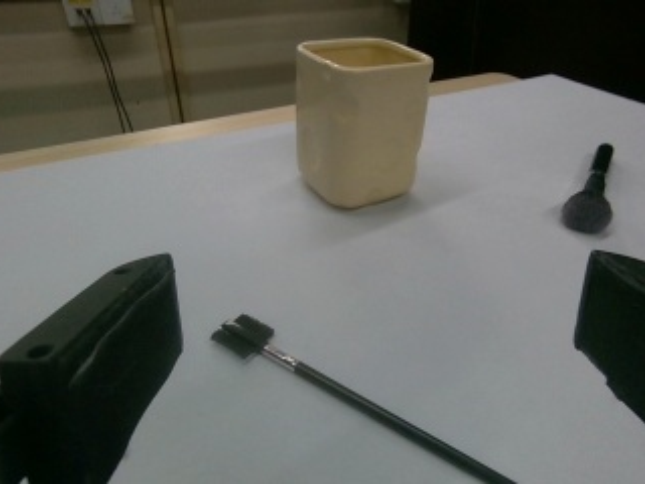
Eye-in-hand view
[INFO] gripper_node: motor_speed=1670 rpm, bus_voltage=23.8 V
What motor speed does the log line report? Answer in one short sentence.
The log line reports a motor speed of 1670 rpm.

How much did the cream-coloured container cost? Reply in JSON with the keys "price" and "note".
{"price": null, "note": "The price can't be told from the photo."}

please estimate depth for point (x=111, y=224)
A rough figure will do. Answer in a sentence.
From where the picture was taken, point (x=111, y=224) is about 32 centimetres away.

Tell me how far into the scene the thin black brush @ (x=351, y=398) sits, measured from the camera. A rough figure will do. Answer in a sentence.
The camera depth at the thin black brush @ (x=351, y=398) is 21 centimetres.

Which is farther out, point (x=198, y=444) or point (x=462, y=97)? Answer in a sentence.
Of point (x=198, y=444) and point (x=462, y=97), the more distant from the viewpoint is point (x=462, y=97).

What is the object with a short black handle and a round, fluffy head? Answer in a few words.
A makeup brush

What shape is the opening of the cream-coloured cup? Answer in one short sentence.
The opening is square with rounded corners.

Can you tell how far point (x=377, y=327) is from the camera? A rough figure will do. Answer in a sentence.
Point (x=377, y=327) appears at a camera distance of 24 centimetres.

